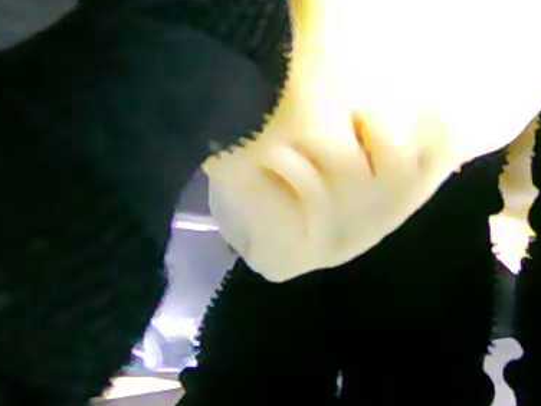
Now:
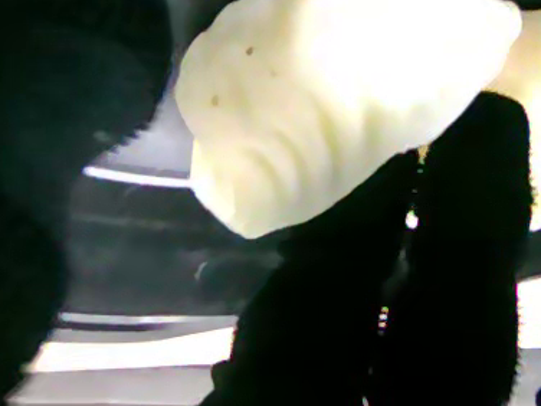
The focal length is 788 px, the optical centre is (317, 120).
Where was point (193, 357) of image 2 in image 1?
hidden
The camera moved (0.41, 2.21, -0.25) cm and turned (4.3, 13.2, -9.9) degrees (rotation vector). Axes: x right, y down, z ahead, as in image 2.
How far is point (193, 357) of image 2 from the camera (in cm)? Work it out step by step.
Match in image 1: hidden, so can't triangulate
Estimated depth ≈ 37.6 cm
